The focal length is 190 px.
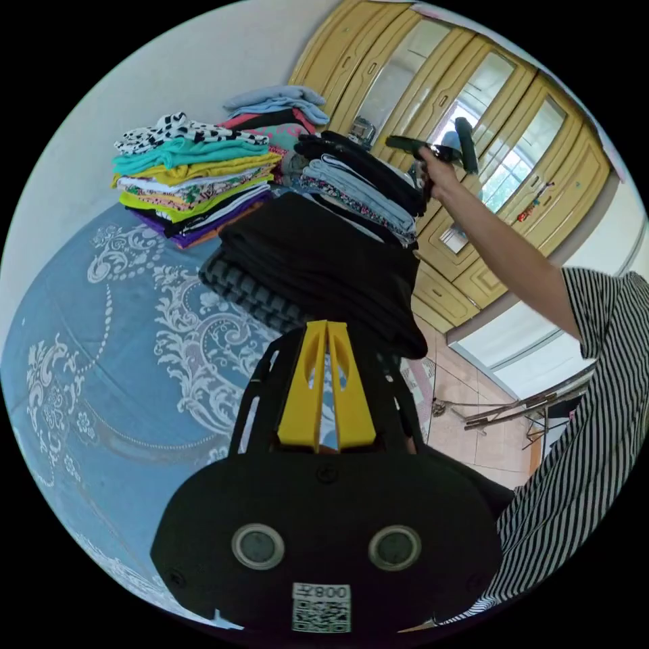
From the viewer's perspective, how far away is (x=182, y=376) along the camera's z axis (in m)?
0.398

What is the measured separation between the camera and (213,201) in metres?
0.514

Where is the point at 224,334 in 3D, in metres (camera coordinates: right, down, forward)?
(-0.294, 0.011, 0.488)

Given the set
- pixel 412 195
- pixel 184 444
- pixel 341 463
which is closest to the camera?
pixel 341 463

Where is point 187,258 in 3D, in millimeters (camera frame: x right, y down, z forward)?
(-509, -261, 545)

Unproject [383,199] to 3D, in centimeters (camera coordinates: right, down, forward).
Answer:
(27.3, -64.6, 78.2)

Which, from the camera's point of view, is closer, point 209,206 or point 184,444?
point 184,444

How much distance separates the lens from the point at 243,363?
474 millimetres

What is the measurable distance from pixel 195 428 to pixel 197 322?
29.1 centimetres

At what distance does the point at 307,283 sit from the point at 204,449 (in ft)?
1.525

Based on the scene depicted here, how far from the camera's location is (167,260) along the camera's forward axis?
20.20 inches

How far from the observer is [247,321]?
0.528 m

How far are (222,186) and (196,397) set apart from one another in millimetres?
688

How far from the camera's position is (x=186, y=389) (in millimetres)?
389

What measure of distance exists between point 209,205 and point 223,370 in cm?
57.5

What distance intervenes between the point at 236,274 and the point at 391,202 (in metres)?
0.826

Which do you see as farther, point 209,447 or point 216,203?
point 216,203

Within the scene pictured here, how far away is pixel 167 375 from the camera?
383mm

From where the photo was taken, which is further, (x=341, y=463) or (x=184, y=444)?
(x=184, y=444)

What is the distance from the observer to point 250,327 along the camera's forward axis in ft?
1.719

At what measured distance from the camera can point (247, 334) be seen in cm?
51.1

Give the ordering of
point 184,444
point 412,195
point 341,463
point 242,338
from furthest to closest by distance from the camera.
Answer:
point 412,195 > point 242,338 > point 184,444 > point 341,463

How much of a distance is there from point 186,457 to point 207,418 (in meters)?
0.119
